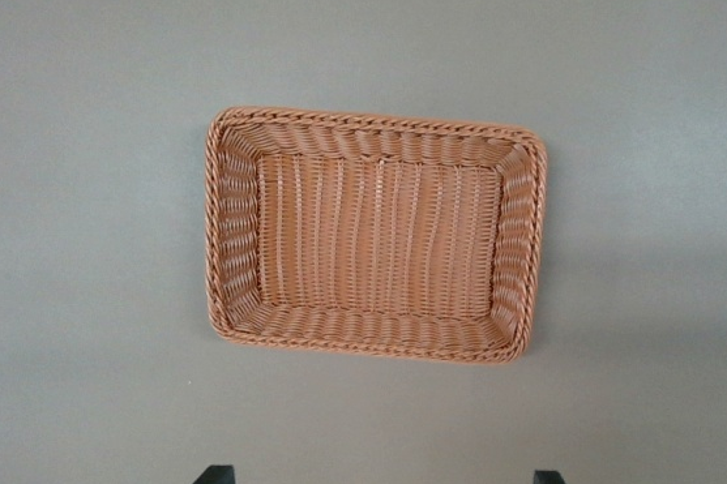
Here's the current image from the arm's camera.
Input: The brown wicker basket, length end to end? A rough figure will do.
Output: Maybe 345 millimetres.
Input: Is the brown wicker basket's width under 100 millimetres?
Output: No
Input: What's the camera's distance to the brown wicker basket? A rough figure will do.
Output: The brown wicker basket sits about 578 millimetres away.
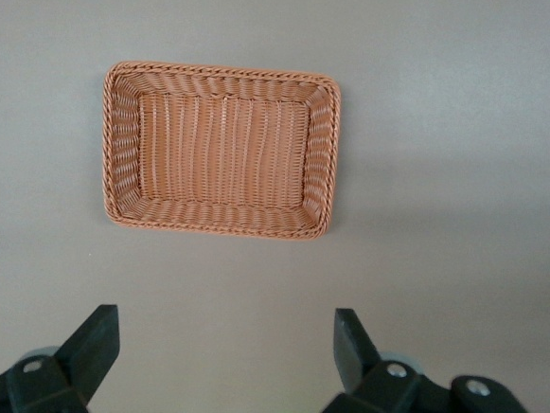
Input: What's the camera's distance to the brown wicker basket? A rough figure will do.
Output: The brown wicker basket sits about 600 millimetres away.
